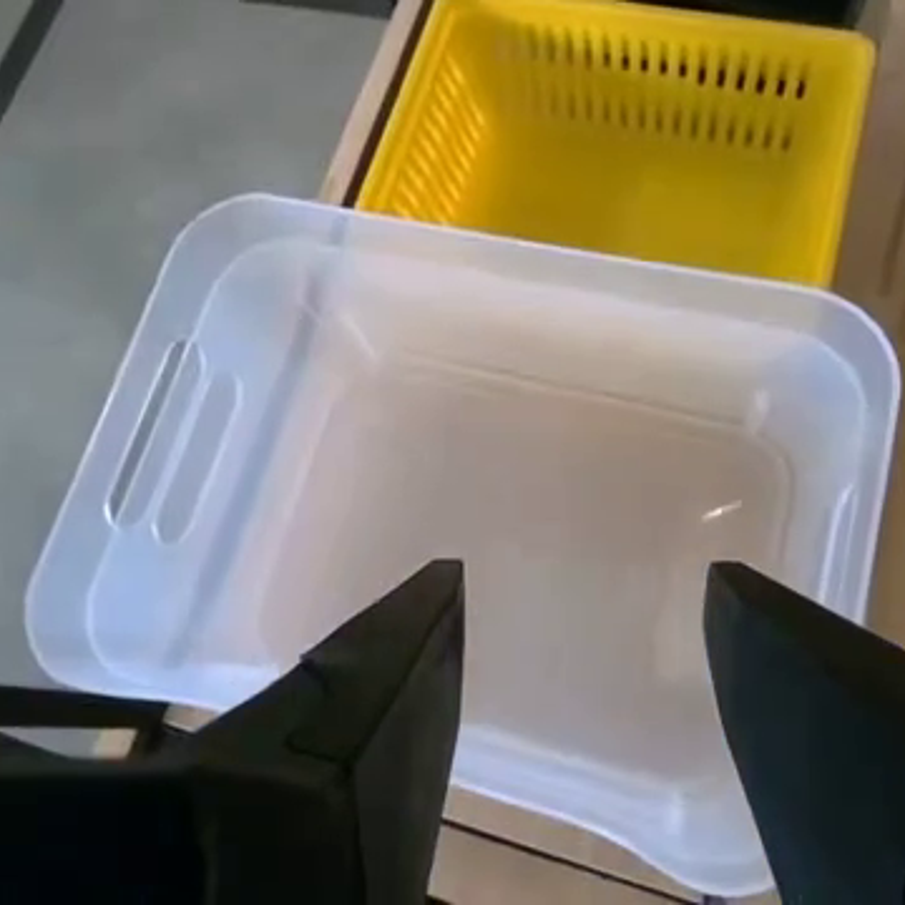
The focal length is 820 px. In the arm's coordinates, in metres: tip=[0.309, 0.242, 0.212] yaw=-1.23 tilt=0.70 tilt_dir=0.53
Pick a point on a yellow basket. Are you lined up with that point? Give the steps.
Yellow basket: pixel (629, 129)
Where the gripper would land if it went straight down: (642, 687)
Offset right in the picture ≈ 0.006 m
Offset up in the picture ≈ 0.224 m
Picture right, in the arm's axes = (cos(yaw), sin(yaw)) = (cos(-1.23), sin(-1.23)) = (0.334, -0.942)
Picture up, in the arm's axes = (-sin(yaw), cos(yaw)) = (0.942, 0.334)
Move = offset right × picture right + offset up × picture up = 0.006 × (0.334, -0.942) + 0.224 × (0.942, 0.334) = (0.213, 0.069) m
Target = tip + move = (0.309, 0.242) + (0.213, 0.069) = (0.522, 0.311) m
Distance to move = √(0.213² + 0.069²) = 0.224 m
Lined up (within 0.02 m)? 0.224 ≥ 0.02, so no
